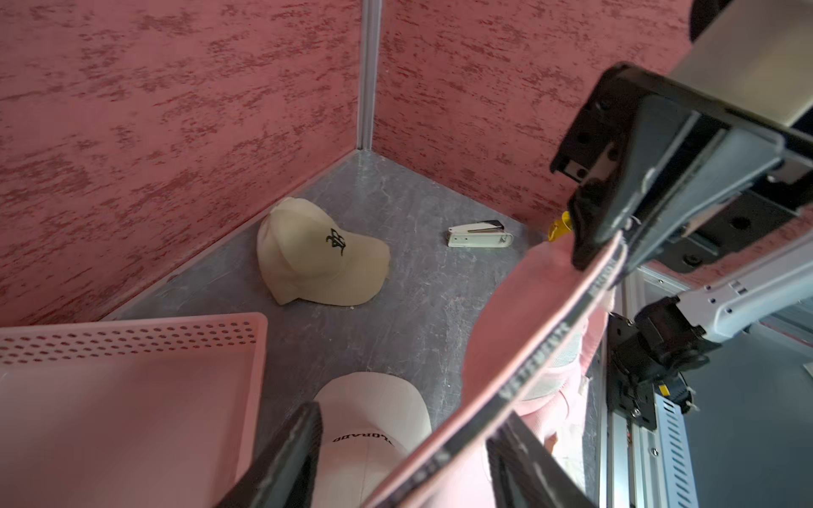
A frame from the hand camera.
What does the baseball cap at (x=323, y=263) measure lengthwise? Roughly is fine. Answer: 23 cm.
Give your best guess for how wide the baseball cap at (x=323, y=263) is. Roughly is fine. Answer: 16 cm.
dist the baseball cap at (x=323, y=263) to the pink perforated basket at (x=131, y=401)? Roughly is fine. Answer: 29 cm.
